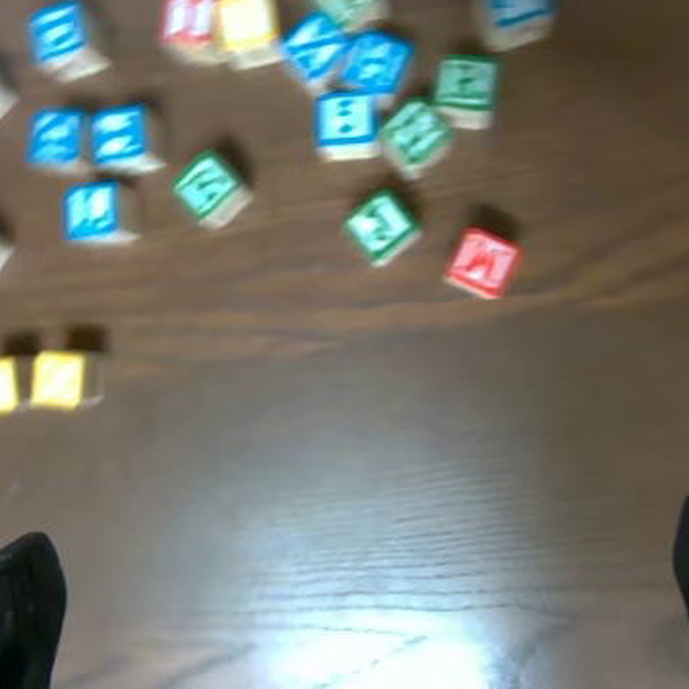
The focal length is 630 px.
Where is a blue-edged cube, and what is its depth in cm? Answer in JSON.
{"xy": [95, 202], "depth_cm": 37.0}
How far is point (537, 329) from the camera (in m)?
0.367
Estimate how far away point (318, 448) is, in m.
0.385
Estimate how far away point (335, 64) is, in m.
0.351
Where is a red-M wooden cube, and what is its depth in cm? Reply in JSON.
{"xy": [479, 271], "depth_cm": 34.2}
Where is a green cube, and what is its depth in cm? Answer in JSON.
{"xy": [384, 231], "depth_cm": 34.8}
